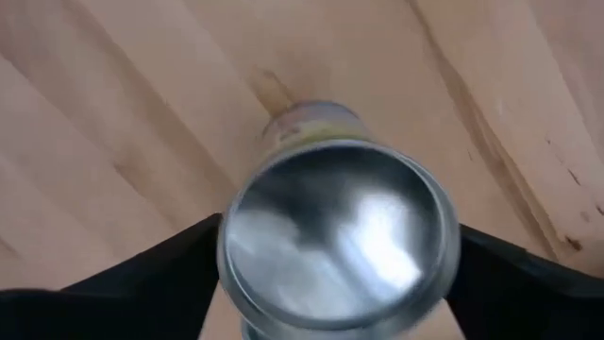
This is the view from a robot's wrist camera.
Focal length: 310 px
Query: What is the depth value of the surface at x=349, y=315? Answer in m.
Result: 0.089 metres
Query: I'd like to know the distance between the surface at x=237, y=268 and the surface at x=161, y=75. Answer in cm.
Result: 12.4 centimetres
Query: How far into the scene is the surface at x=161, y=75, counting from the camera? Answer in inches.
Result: 6.4 inches
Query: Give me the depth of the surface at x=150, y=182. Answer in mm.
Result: 183 millimetres
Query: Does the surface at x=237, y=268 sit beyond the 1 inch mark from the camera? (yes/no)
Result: yes
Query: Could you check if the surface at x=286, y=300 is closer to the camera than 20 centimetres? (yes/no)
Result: yes
